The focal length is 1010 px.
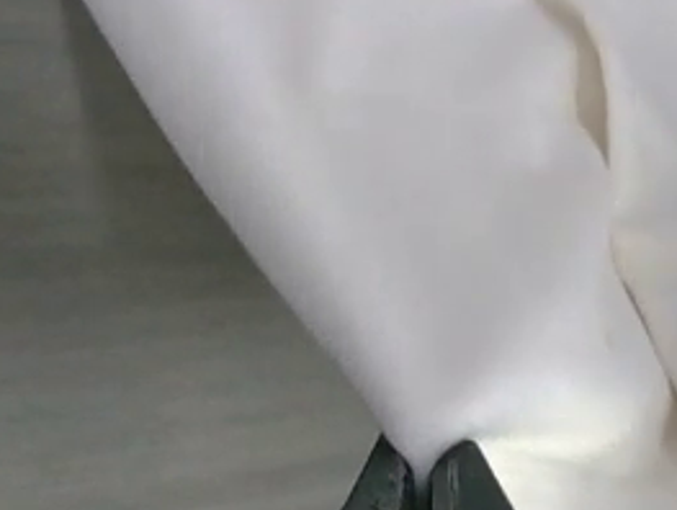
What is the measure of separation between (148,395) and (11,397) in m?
0.033

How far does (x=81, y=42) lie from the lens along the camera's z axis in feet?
0.808

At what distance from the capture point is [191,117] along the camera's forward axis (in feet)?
0.780

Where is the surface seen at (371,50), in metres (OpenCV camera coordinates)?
(0.009, -0.052, 0.264)

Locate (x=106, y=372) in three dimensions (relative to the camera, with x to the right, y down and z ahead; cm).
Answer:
(-5.7, 3.0, 25.9)

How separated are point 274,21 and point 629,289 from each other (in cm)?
10.8

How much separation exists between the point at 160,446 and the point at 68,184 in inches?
2.80

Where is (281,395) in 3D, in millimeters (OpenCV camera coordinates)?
(-15, 39, 280)

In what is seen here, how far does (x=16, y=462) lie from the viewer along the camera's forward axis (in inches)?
9.99

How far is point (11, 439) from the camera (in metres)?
0.252

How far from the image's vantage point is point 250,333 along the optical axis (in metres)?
0.274

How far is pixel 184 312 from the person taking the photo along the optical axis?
265 mm

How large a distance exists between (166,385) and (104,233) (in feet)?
0.139

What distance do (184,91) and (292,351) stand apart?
0.258 ft

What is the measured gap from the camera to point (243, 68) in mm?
242

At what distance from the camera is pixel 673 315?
231 mm

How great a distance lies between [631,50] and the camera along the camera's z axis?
0.289 m
